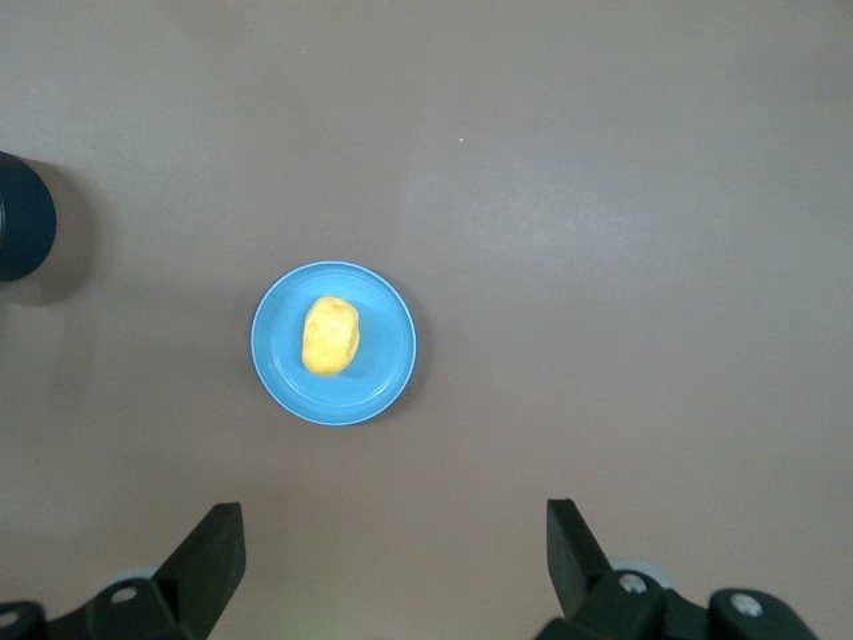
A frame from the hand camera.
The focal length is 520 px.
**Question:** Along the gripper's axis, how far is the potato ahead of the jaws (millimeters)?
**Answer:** Approximately 417 mm.

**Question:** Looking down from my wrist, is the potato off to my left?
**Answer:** Yes.

